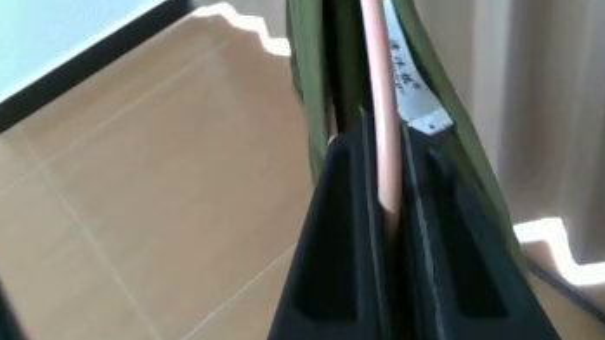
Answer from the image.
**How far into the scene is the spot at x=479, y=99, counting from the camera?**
103.5 cm.

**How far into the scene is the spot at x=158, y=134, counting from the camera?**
167.1 cm.

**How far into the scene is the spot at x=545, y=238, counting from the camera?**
114.0 cm.

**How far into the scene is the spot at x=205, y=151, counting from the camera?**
157.7 cm.

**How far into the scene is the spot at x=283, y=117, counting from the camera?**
156.9 cm.

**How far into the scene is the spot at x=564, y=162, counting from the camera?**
100.6 cm.

